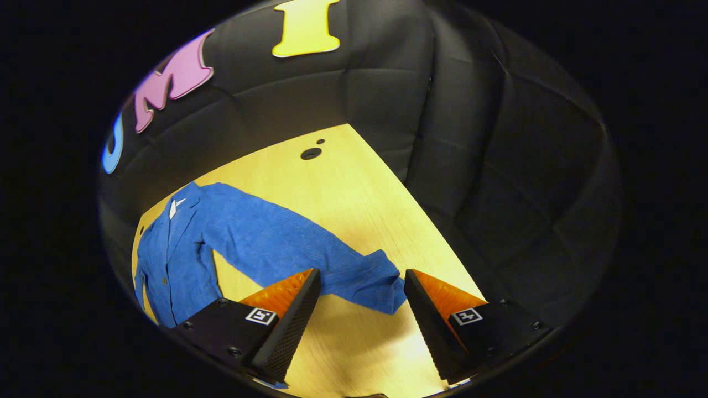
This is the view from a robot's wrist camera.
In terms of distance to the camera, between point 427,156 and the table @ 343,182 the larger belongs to point 427,156.
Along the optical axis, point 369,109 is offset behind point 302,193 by seventeen centimetres.
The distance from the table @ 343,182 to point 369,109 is thirty-four centimetres.
